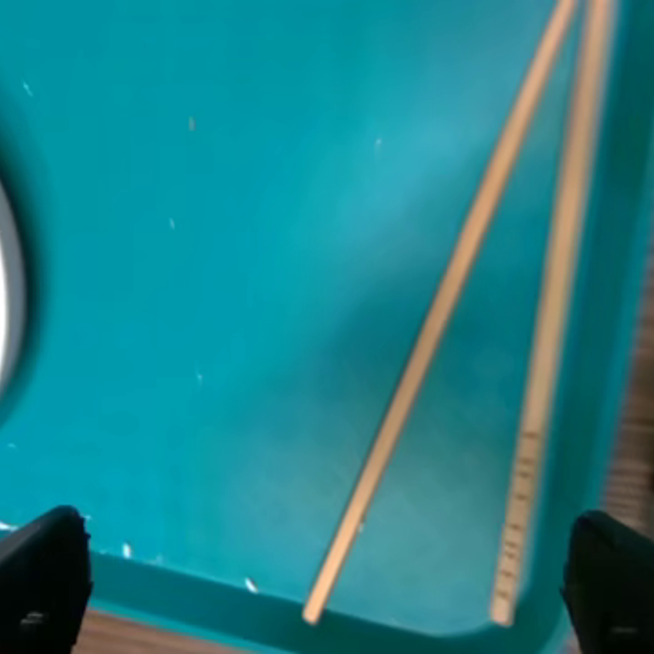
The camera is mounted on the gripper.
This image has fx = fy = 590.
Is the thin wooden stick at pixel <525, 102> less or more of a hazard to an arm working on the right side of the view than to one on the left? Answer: More
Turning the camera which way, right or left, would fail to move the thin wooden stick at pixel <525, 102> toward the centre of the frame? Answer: Left
